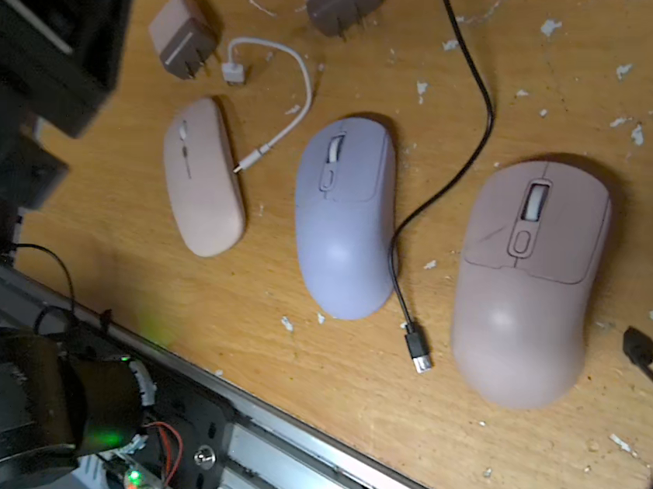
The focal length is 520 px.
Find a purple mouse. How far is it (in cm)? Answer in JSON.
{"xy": [345, 214], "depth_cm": 28.7}
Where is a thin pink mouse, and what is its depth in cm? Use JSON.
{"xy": [203, 178], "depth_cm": 36.7}
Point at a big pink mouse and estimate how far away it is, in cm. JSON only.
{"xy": [530, 287], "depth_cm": 22.8}
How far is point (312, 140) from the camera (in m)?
0.321
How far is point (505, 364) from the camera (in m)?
0.237
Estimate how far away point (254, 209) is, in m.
0.368
